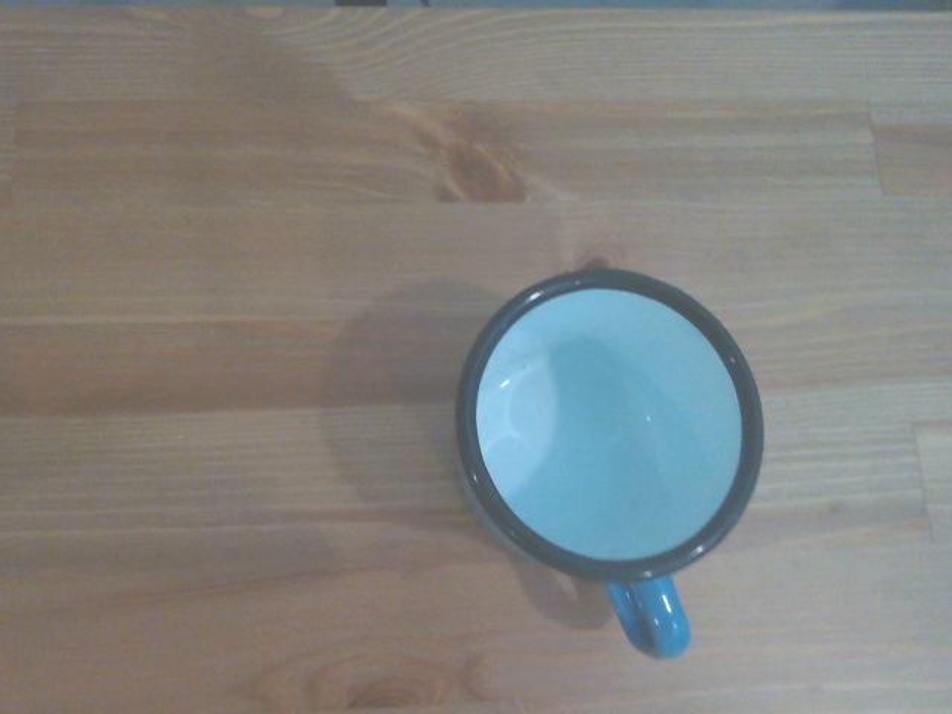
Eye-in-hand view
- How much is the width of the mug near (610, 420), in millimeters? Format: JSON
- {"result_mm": 97}
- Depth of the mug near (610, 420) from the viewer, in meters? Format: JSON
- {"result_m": 0.327}
